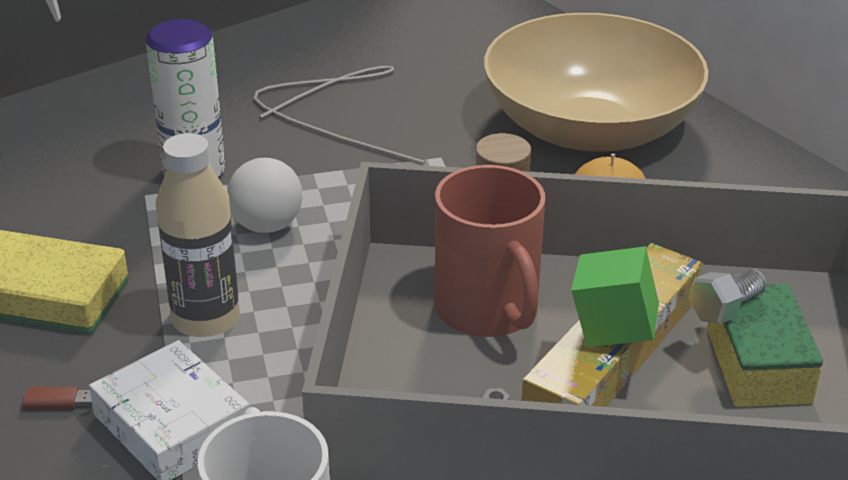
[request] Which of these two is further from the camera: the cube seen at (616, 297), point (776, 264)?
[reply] point (776, 264)
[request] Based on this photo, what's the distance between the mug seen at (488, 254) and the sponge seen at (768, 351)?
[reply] 20.0cm
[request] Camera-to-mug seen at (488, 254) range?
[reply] 96.0cm
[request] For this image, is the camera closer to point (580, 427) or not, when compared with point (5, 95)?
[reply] yes
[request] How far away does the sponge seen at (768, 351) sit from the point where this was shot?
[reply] 93.2cm
